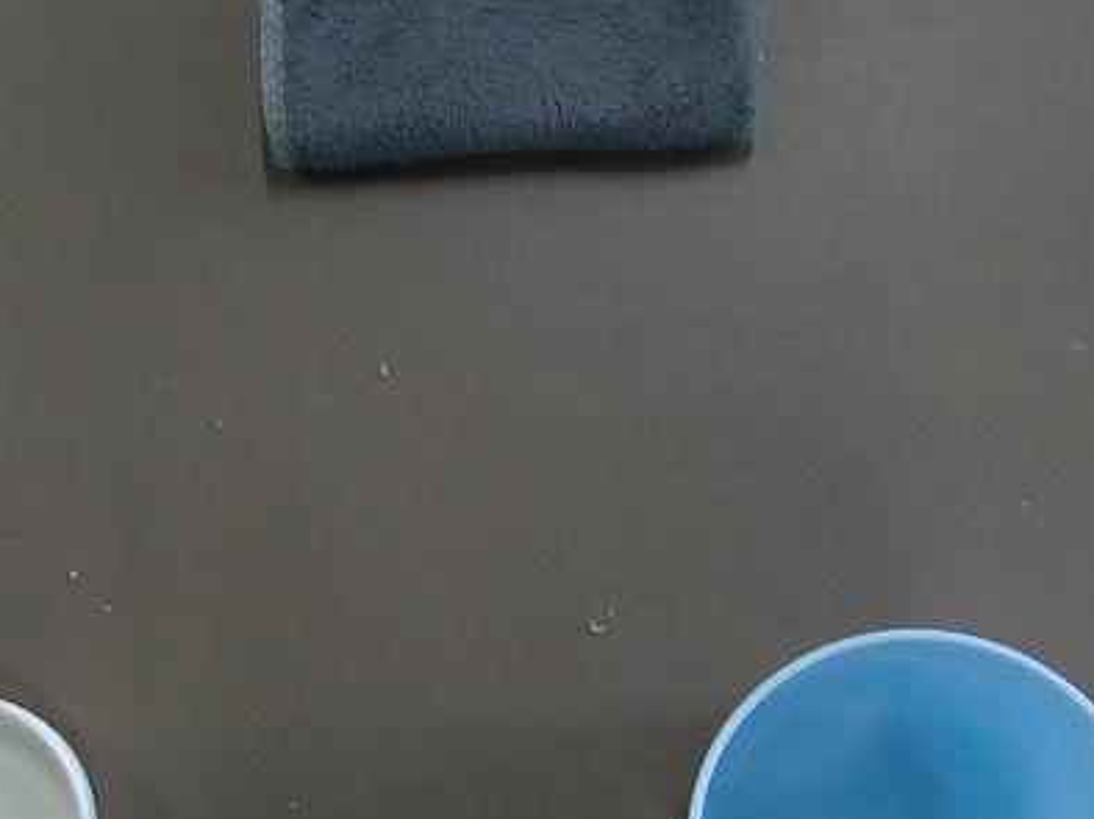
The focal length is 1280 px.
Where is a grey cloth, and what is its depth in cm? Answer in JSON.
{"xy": [415, 40], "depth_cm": 32.1}
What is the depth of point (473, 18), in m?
0.320
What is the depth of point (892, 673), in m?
0.254
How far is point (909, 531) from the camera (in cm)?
30.4
